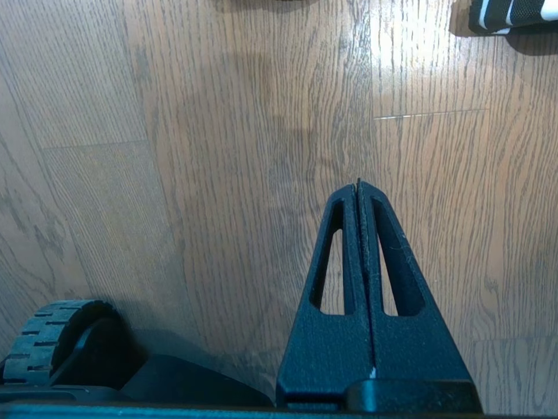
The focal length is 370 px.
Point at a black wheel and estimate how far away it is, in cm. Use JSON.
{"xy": [60, 322], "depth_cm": 40.8}
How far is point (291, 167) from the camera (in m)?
0.42
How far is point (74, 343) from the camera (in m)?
0.42
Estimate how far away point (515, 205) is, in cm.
44.0
